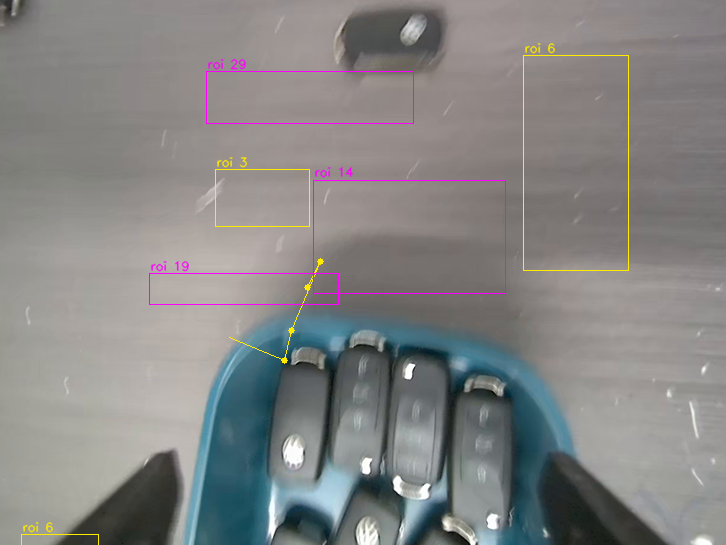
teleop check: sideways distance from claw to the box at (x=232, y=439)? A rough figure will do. Best guess: 7 cm left.
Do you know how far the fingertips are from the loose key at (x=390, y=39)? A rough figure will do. Approximately 23 cm.
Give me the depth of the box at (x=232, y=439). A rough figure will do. Roughly 20 cm.
